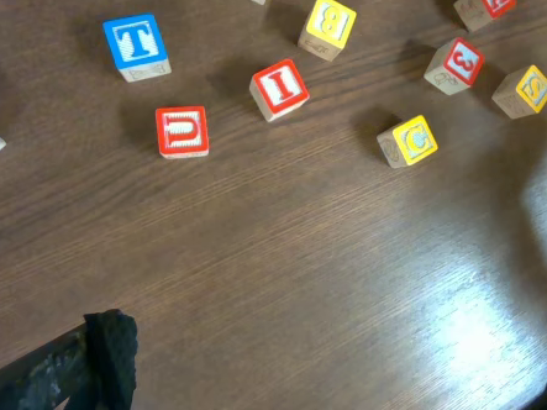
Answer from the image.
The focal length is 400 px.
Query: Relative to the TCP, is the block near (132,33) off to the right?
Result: nope
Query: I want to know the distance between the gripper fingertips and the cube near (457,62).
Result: Looks like 278mm.
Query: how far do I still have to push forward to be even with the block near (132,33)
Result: Roughly 195mm ahead of the tips.
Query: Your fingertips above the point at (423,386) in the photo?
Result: Yep.
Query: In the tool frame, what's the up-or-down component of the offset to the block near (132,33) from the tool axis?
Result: 49mm up.
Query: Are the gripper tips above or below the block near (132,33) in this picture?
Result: The gripper tips appear below the block near (132,33) in the picture.
